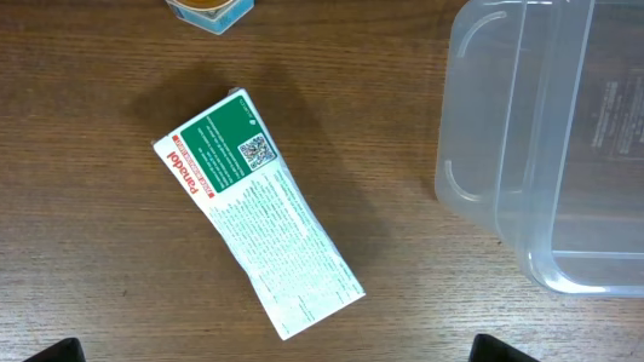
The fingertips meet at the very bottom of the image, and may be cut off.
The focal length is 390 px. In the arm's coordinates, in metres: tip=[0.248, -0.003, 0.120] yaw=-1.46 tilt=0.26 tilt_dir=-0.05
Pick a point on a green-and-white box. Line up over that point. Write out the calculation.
Green-and-white box: at (257, 211)
Spot straight below the gripper: (270, 246)
Offset right in the image ≈ -0.007 m
Offset up in the image ≈ 0.018 m
Image right, in the arm's axes = (cos(yaw), sin(yaw)) = (cos(-1.46), sin(-1.46)) = (0.111, -0.994)
Image up, in the arm's axes = (-sin(yaw), cos(yaw)) = (0.994, 0.111)
Move = offset right * image right + offset up * image up = -0.007 * (0.111, -0.994) + 0.018 * (0.994, 0.111) = (0.017, 0.009) m
Target = tip + move = (0.248, -0.003) + (0.017, 0.009) = (0.265, 0.006) m
Length of the move = sqrt(0.017^2 + 0.009^2) = 0.019 m
Lined up to begin with (within 0.02 m)? 0.019 < 0.02, so yes
